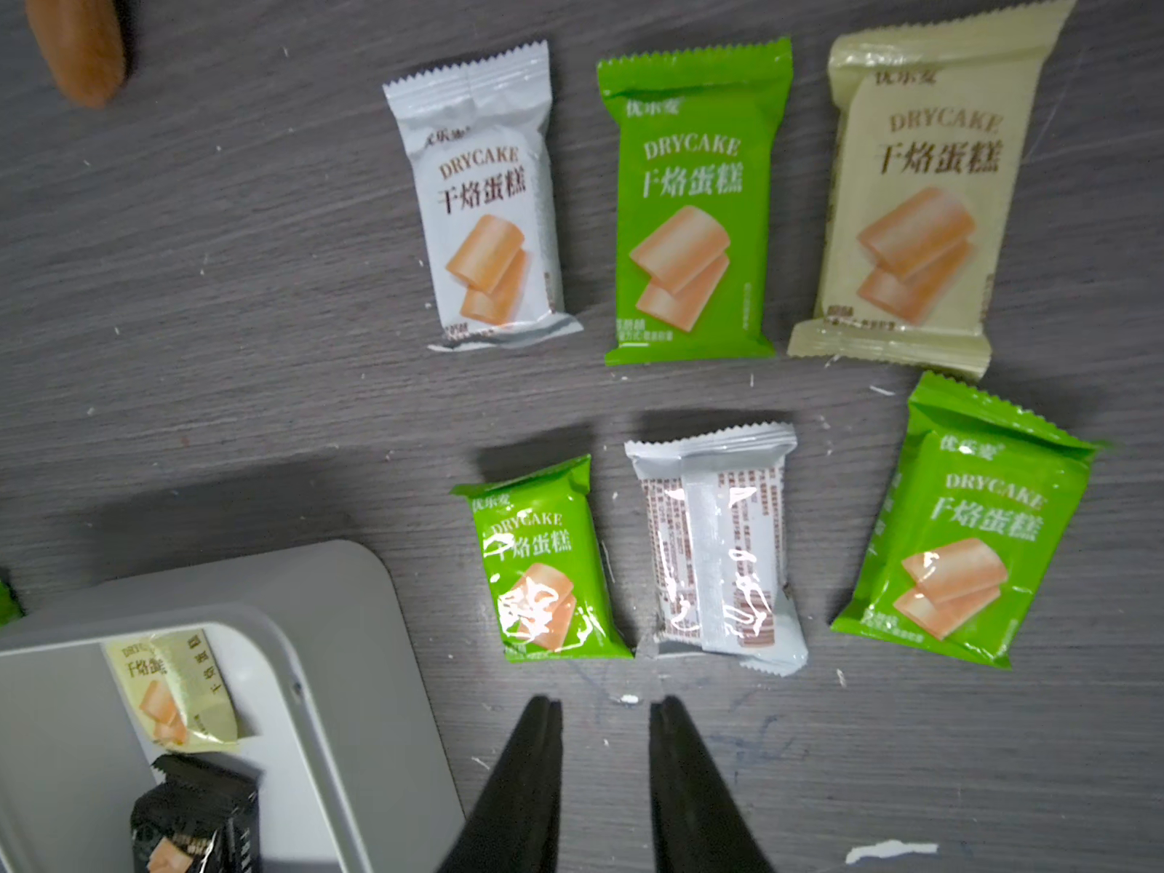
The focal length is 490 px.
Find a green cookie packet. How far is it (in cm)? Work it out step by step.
Position in the image: (535, 525)
Edge pixels: (521, 477), (560, 658)
Size in the image = sqrt((560 - 521)**2 + (658 - 477)**2) = 185 px
Physical size ~ 6.6 cm
Depth = focal length * physical size / size in the image = 490 * 6.6 / 185 = 17.5 cm
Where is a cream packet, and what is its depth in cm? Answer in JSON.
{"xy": [933, 89], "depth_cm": 12.8}
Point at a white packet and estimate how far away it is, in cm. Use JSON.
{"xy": [472, 110], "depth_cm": 16.0}
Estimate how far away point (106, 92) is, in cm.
19.0
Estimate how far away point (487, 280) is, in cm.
16.1
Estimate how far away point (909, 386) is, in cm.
15.6
